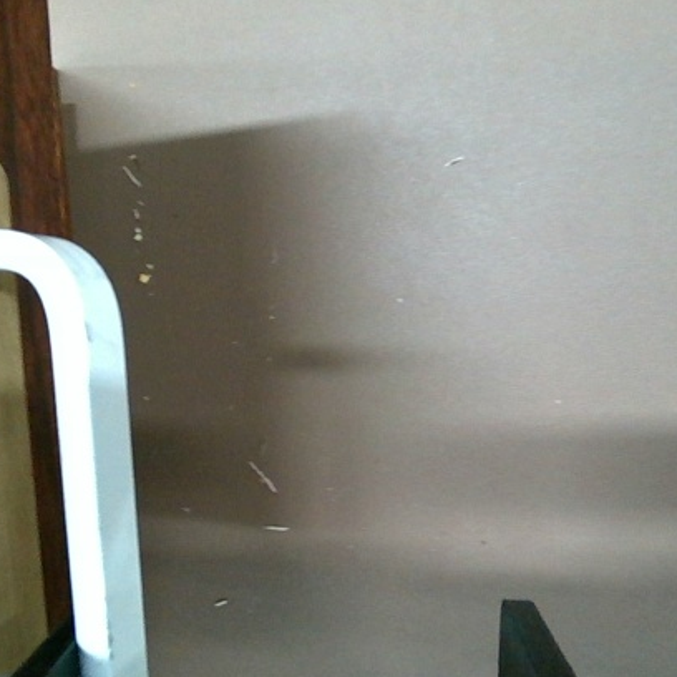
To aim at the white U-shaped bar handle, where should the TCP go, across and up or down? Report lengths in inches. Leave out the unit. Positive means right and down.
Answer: [-1.6, -3.2]
